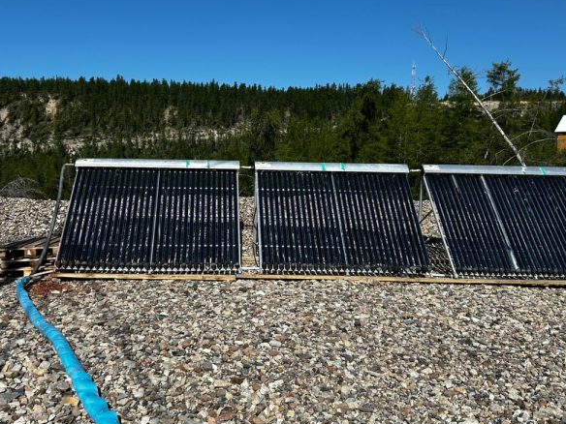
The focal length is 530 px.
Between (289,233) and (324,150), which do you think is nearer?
(289,233)

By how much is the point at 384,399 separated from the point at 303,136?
4385 centimetres

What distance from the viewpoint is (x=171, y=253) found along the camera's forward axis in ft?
29.1

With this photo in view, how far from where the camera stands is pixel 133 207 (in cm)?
950

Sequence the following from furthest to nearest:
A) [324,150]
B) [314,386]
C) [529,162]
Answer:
[324,150], [529,162], [314,386]

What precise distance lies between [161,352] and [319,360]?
5.85ft

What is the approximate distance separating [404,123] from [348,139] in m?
7.48

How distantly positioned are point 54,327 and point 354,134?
37.3 metres

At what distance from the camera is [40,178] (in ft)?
193

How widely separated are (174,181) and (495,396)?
653 centimetres

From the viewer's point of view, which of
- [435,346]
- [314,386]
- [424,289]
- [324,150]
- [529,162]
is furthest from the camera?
[324,150]

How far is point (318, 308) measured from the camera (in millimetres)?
7470

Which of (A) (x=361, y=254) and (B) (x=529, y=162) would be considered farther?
(B) (x=529, y=162)

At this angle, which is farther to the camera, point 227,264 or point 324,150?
point 324,150

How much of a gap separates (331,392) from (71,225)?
18.9 ft

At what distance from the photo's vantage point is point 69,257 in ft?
28.1

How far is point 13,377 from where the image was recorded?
5.29m

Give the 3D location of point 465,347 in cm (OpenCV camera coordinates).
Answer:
(224, 166, 655)

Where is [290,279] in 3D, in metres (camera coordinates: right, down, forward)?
(0.12, 1.12, 8.77)

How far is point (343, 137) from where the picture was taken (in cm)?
4231

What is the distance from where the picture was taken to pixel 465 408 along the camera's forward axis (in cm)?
518

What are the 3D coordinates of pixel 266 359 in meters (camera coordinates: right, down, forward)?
(-0.19, 1.65, 5.87)

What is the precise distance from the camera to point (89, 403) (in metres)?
4.77
